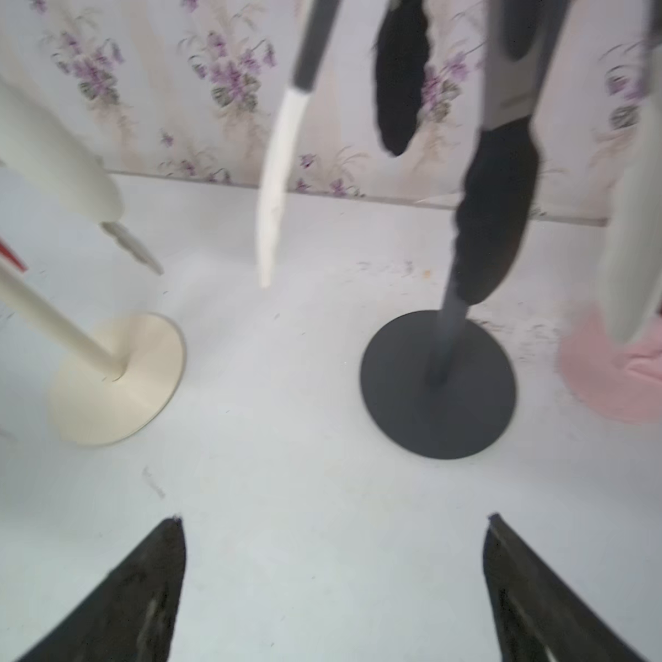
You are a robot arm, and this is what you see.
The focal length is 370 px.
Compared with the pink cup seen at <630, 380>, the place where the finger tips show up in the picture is lower.
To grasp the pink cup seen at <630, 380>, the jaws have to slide right.
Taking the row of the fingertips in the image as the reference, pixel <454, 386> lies above it.
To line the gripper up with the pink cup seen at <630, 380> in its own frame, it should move 22.1 centimeters to the right and 6.6 centimeters down.
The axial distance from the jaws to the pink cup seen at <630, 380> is 16.8 centimeters.
